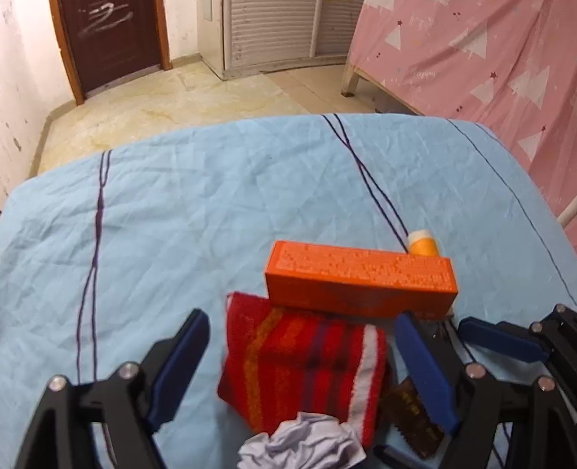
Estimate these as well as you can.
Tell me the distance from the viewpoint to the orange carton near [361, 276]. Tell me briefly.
About 12.0 cm.
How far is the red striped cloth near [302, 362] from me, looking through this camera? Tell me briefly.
10.7 cm or so.
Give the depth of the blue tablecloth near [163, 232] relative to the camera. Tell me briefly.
I'd estimate 16.2 cm.
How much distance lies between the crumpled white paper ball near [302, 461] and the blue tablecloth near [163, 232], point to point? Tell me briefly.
14.6 cm or so.
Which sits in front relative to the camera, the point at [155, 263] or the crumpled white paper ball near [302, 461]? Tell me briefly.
The crumpled white paper ball near [302, 461], by the look of it.
